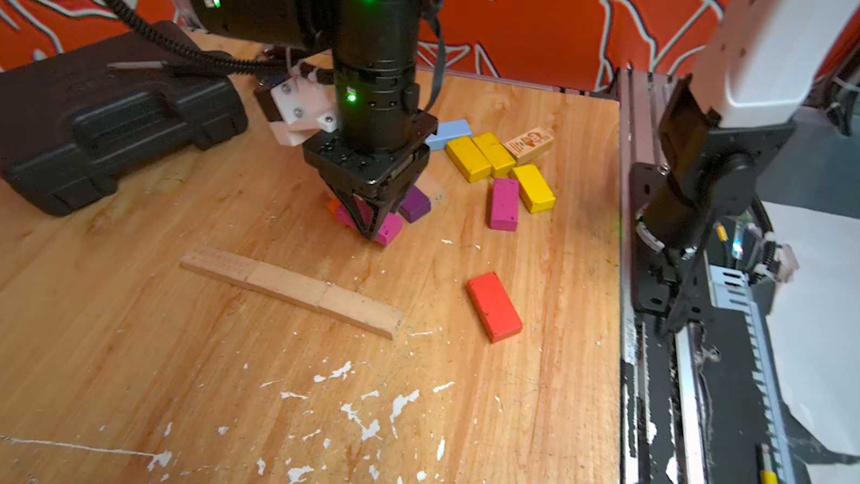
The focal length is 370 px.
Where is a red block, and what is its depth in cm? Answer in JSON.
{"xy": [493, 305], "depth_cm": 33.8}
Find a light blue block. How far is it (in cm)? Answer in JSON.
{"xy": [450, 129], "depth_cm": 46.2}
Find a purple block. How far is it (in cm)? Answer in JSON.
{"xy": [504, 206], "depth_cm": 39.9}
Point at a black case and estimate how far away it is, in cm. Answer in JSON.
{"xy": [75, 121], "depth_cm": 37.9}
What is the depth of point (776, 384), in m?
0.32
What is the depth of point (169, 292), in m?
0.35
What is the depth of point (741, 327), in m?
0.35
